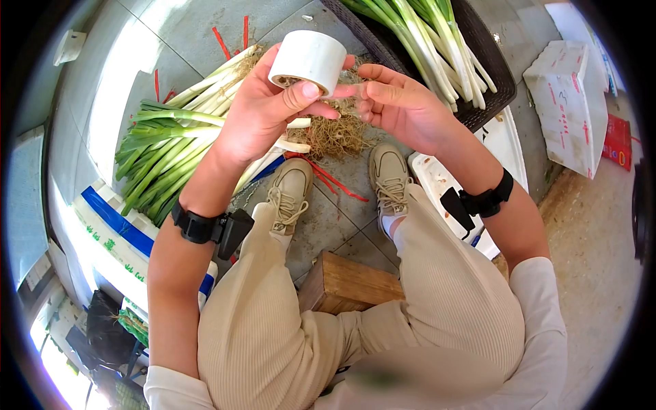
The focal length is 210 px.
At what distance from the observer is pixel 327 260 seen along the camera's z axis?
616 millimetres

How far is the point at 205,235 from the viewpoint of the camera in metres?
0.22

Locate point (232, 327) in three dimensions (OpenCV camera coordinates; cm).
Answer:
(-10.7, 12.8, 19.3)

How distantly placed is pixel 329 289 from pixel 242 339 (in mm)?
335

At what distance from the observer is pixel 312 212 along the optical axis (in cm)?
60.6

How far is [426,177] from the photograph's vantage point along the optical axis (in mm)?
544

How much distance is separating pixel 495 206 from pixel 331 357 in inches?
13.29

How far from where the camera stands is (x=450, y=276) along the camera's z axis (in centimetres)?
23.7

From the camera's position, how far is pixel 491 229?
0.25 m

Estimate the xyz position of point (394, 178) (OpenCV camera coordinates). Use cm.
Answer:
(16.8, -8.8, 51.1)

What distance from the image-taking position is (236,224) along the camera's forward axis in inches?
9.44

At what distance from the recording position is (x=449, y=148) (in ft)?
0.69

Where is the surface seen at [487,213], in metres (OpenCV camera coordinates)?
(0.217, 0.001, 0.227)

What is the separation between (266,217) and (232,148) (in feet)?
0.60

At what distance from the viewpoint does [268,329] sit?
0.23 m

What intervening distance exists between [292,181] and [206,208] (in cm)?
31.1

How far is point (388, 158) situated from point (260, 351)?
485 mm
